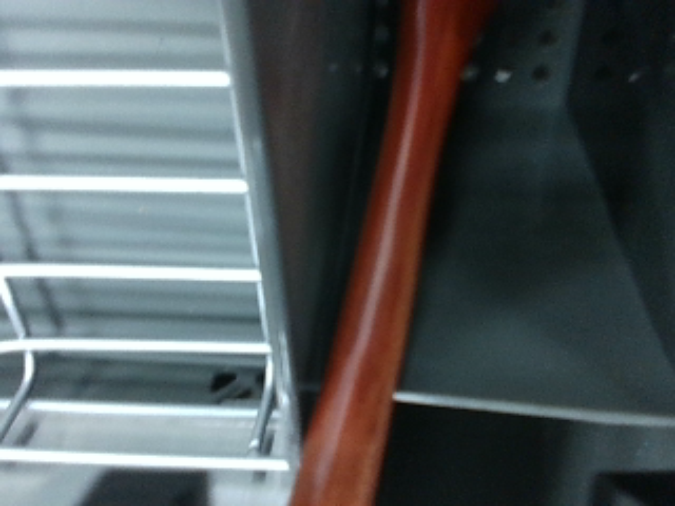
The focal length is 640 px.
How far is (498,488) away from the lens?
0.173 meters

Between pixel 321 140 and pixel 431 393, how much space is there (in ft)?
0.115

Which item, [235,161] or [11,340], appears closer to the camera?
[235,161]

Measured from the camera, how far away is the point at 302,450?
3.04 inches

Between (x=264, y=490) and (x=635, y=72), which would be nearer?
(x=635, y=72)

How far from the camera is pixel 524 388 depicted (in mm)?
83

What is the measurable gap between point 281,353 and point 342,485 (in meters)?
0.019

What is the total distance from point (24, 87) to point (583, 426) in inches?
6.73

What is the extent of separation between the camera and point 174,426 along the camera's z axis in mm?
212

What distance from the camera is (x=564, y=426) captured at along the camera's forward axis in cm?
15.0

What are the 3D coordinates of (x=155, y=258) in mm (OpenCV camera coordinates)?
(-65, 2, 216)

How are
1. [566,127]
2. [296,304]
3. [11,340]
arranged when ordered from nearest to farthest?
[296,304]
[566,127]
[11,340]

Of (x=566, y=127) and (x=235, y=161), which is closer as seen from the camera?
(x=566, y=127)

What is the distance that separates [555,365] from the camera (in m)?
0.086

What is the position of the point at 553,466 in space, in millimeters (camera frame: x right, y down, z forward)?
(49, 51, 154)

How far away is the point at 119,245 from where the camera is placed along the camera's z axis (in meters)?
0.215

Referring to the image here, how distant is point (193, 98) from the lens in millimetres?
180

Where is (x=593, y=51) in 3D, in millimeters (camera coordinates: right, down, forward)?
(54, -44, 142)

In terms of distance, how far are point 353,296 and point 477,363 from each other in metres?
0.020

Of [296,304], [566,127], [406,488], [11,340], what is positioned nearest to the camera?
[296,304]

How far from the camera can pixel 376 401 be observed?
7.8 cm

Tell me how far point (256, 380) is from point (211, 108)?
11.9 centimetres

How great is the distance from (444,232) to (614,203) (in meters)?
0.031
